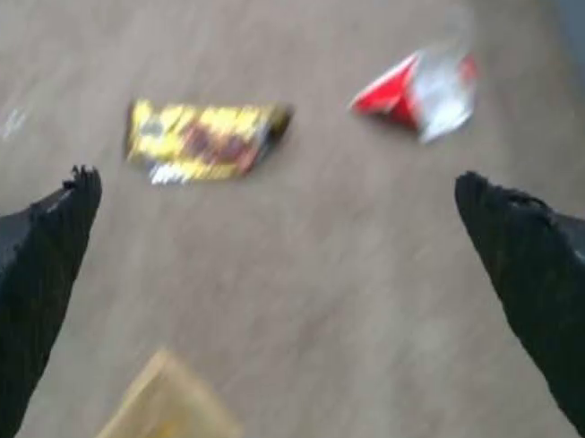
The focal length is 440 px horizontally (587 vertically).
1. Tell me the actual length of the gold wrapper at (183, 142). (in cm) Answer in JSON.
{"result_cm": 17.6}
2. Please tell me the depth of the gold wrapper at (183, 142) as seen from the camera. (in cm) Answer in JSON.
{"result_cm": 52.3}
